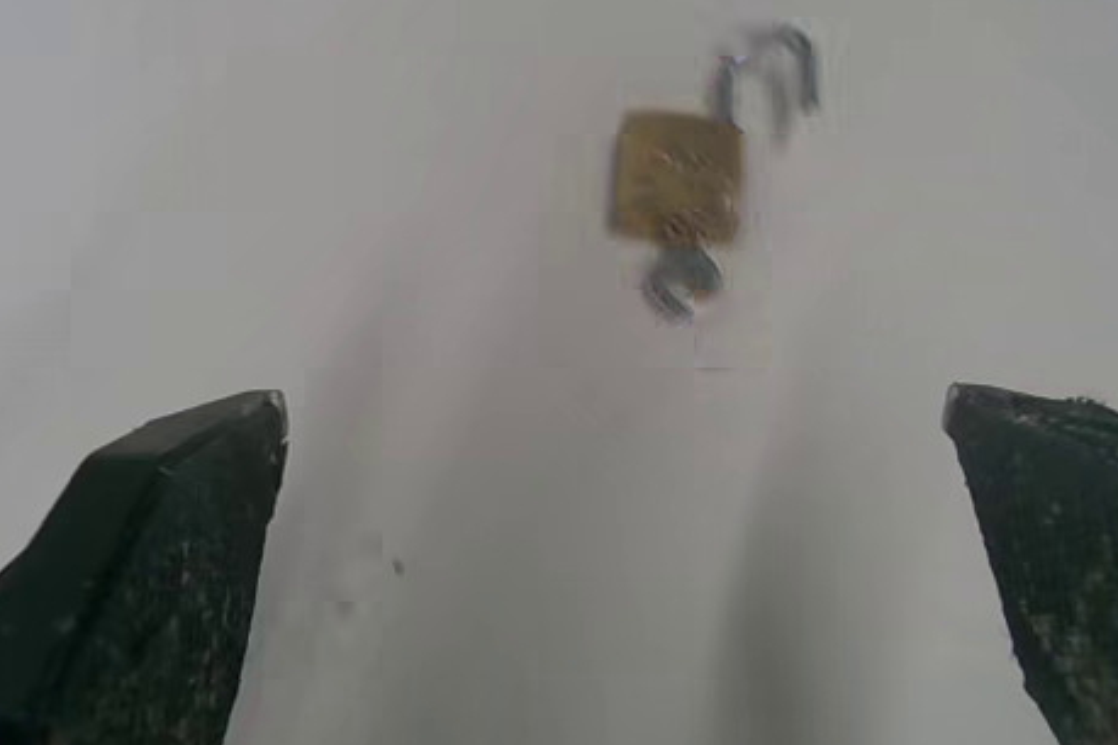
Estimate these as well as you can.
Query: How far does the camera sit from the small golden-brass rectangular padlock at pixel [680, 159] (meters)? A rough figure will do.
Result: Roughly 0.19 m.
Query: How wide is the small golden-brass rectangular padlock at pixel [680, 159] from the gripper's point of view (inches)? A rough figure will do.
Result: My estimate is 1 in.
